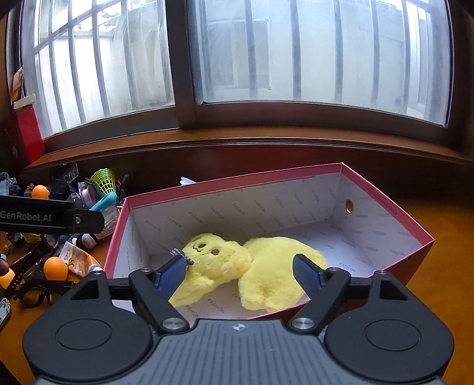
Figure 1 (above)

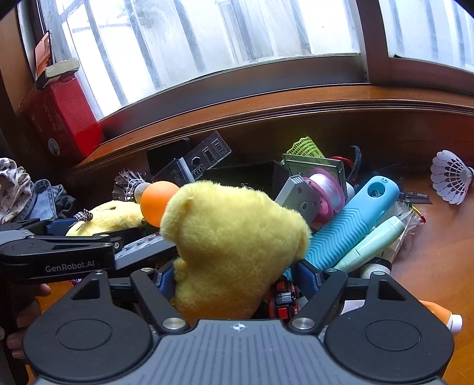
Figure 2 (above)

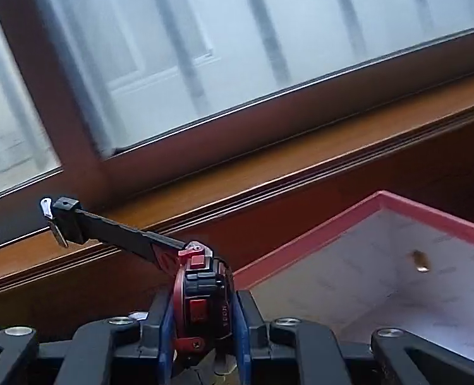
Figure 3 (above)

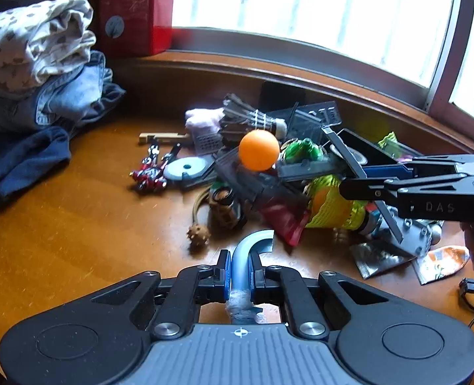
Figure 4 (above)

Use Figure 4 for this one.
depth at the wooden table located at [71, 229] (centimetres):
20.6
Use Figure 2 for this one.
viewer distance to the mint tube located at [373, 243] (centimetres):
14.6
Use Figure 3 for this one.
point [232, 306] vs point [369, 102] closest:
point [232, 306]
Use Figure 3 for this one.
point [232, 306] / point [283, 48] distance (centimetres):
54.2
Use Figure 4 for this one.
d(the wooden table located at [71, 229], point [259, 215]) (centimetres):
19.5
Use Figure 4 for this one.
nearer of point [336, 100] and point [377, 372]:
point [377, 372]
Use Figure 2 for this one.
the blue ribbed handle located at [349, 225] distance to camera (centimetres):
16.4
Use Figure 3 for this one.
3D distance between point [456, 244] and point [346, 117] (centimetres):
24.8
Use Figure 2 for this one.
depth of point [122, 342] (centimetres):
4.4
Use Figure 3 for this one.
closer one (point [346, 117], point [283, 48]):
point [346, 117]
